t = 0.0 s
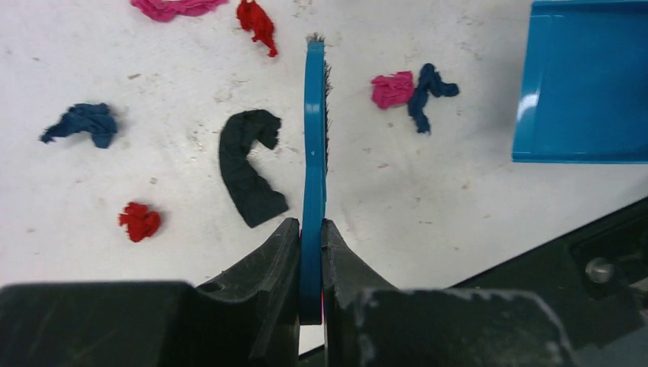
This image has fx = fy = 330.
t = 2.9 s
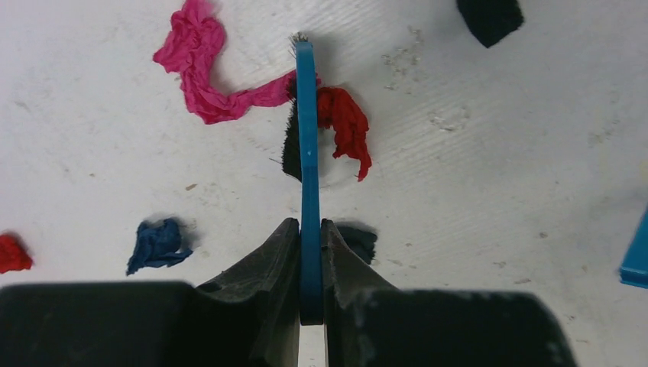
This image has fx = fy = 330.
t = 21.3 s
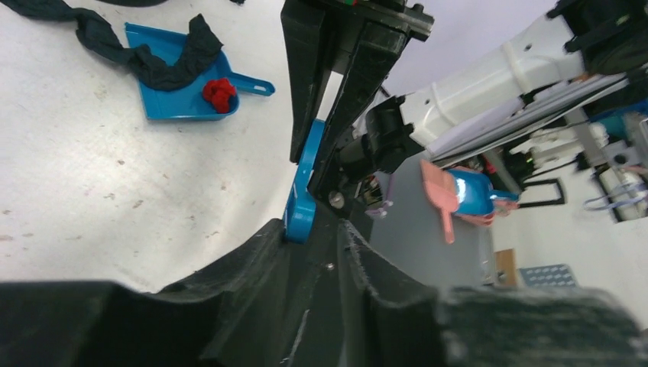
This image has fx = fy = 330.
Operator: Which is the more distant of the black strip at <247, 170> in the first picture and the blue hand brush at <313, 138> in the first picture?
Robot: the black strip
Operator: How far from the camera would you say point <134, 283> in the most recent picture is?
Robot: 29.1 centimeters
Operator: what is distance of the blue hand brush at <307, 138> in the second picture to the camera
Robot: 14.5 centimeters
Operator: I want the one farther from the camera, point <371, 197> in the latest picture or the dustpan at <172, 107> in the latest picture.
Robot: point <371, 197> in the latest picture
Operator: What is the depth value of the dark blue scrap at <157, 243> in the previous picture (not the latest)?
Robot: 28.4 centimeters
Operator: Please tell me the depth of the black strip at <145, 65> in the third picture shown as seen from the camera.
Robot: 35.7 centimeters
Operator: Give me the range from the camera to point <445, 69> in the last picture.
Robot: 70.0 centimeters
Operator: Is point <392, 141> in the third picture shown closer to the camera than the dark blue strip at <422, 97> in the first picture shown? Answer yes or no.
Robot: no
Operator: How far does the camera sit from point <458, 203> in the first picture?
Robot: 37.0 centimeters
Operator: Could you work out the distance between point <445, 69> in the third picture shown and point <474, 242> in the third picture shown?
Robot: 42.6 centimeters
